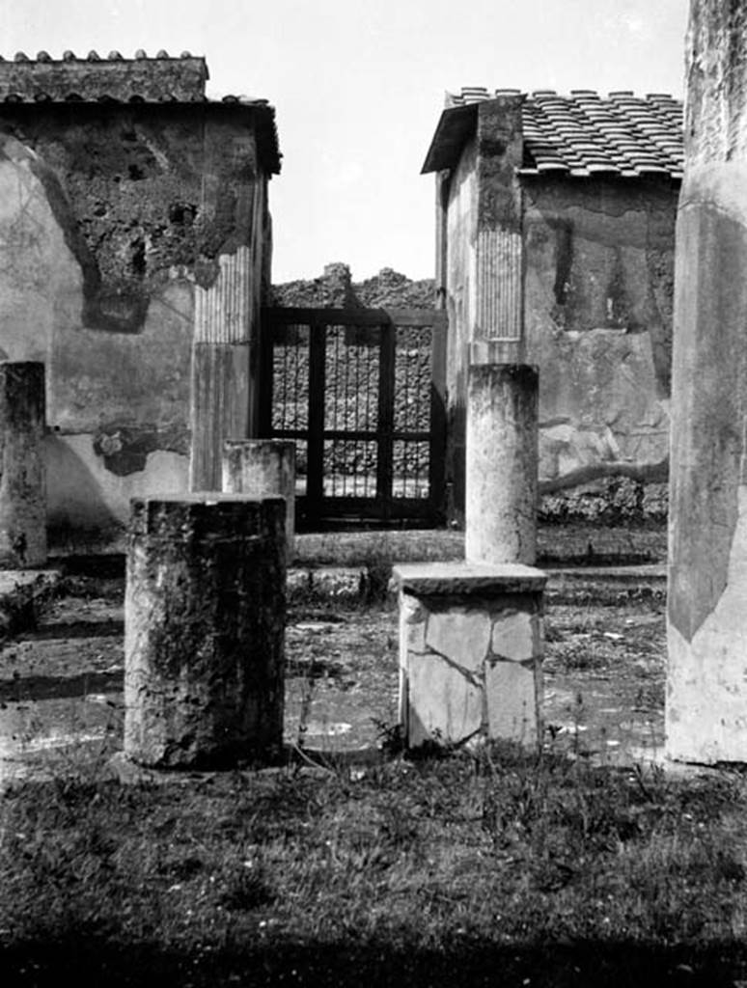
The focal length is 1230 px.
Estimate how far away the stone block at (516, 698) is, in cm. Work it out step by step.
Edge pixels: (513, 662), (513, 744)
Real size ≈ 30.3 cm
Size in pixels = 744 - 662 = 82 px
Depth = focal length × real size / size in pixels = 1230 × 30.3 / 82 = 454.5 cm
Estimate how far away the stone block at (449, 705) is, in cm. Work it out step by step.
Edge pixels: (441, 658), (441, 744)
Real size ≈ 31.9 cm
Size in pixels = 744 - 658 = 86 px
Depth = focal length × real size / size in pixels = 1230 × 31.9 / 86 = 456.2 cm
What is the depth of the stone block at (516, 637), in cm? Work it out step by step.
Edge pixels: (520, 611), (520, 662)
Real size ≈ 19.0 cm
Size in pixels = 662 - 611 = 51 px
Depth = focal length × real size / size in pixels = 1230 × 19.0 / 51 = 458.2 cm
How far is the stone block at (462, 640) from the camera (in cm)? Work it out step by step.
Edge pixels: (425, 640), (490, 640)
Real size ≈ 24.0 cm
Size in pixels = 490 - 425 = 65 px
Depth = focal length × real size / size in pixels = 1230 × 24.0 / 65 = 454.2 cm
